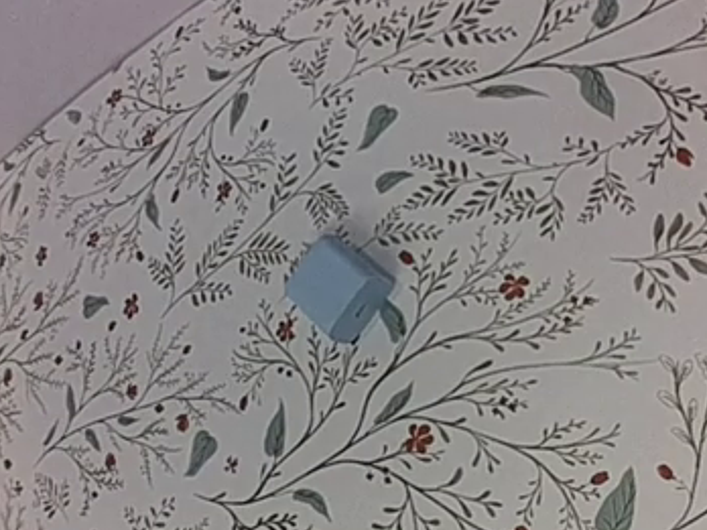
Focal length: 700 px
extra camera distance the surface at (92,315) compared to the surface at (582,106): 15.8 cm
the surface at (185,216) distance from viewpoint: 47.2 cm
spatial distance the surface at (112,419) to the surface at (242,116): 22.8 cm
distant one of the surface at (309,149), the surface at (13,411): the surface at (13,411)
